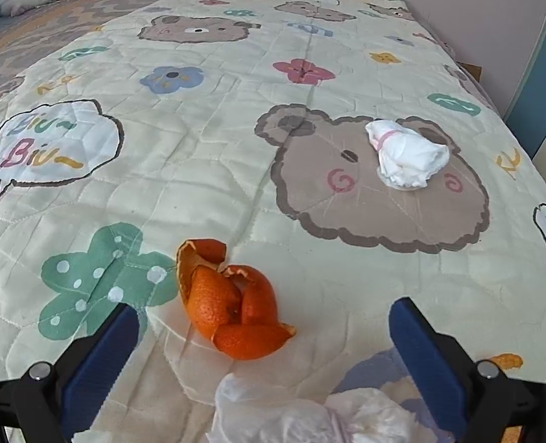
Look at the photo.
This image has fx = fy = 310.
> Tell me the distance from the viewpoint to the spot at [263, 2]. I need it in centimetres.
approx. 77.3 cm
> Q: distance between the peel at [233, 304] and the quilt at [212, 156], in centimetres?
approx. 14.4 cm
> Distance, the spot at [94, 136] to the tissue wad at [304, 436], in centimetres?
approx. 29.0 cm
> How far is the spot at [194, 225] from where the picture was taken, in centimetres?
approx. 20.4 cm
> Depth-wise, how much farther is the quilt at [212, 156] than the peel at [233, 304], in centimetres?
approx. 10.7 cm
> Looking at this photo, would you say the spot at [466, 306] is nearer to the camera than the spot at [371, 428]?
no
